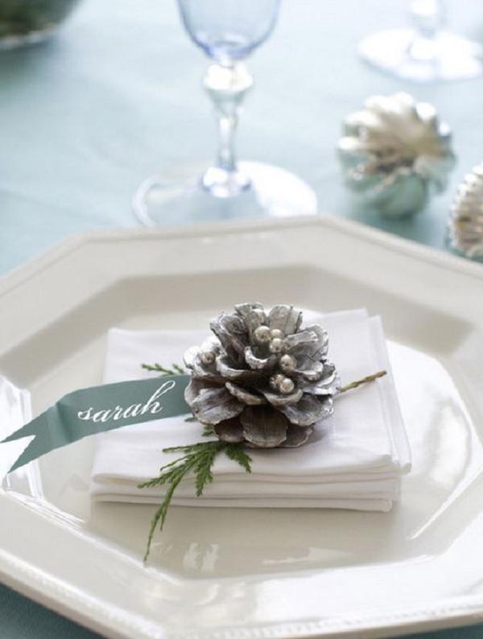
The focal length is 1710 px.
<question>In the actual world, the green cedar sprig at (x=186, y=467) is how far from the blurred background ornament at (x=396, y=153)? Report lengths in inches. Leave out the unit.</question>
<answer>10.4</answer>
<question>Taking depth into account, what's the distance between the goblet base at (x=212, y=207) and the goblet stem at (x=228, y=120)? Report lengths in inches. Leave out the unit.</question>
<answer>1.8</answer>
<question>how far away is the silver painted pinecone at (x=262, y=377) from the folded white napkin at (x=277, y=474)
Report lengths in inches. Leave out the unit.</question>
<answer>1.5</answer>
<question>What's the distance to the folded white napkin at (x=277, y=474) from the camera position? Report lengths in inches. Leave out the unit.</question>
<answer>25.4</answer>
